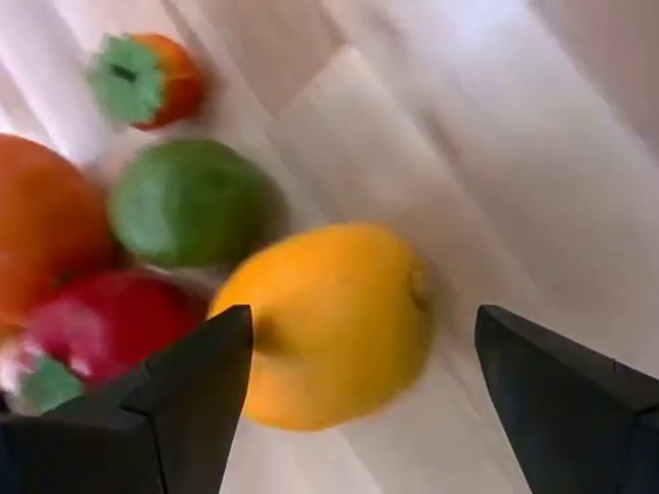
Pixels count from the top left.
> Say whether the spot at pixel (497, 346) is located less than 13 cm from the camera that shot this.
Yes
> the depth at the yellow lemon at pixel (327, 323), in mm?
About 111 mm
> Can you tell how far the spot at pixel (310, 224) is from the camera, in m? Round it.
About 0.16 m
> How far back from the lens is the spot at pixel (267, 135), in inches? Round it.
About 6 in
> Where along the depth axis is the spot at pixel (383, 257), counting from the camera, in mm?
About 120 mm
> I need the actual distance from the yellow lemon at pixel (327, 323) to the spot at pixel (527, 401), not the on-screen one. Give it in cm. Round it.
About 5 cm
